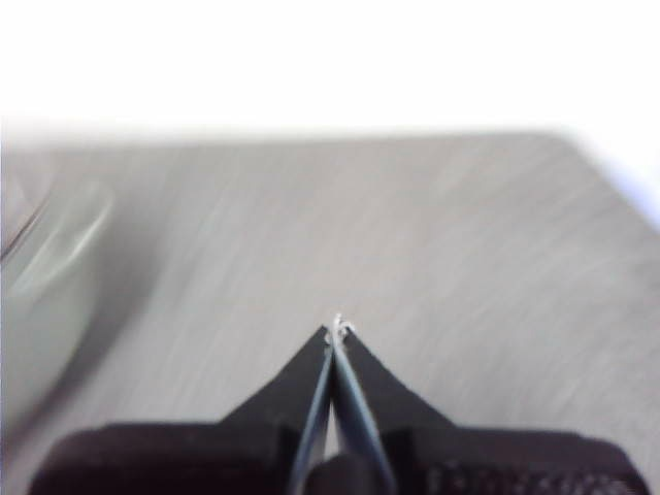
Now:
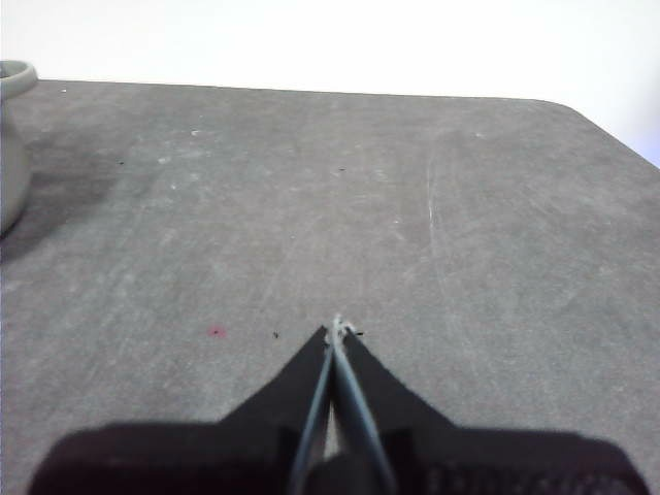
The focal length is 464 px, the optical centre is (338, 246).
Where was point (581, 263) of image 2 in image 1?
[573, 349]
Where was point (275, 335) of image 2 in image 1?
hidden
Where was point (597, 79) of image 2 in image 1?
[597, 115]
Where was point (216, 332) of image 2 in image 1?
hidden
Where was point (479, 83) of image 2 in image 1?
[482, 121]
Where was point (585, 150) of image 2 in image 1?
[582, 201]
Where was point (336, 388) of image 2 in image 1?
on the gripper
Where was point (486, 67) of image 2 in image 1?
[489, 107]
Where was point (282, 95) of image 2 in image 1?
[294, 140]
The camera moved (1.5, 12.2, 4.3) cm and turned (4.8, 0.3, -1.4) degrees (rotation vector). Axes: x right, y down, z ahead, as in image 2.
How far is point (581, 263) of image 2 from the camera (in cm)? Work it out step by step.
Match in image 1: (573, 349)
Lens distortion: small
Corrected for the turn = (573, 349) rotated by (-4.8, -0.3, 1.4) degrees = (572, 396)
Disparity in y = 396 - 263 = 133 px
Pixels from centre = 396 - 246 = 150 px
Depth = (focal length * move down - pixels from centre * move ahead) / disparity = (464 * 12.2 - 150 * 4.3) / 133 = (5660.8 - 645) / 133 = 5015.8 / 133 = 37.7 cm
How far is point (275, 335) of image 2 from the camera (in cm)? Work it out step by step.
Match in image 1: hidden, so can't triangulate
Depth ~ 29.1 cm
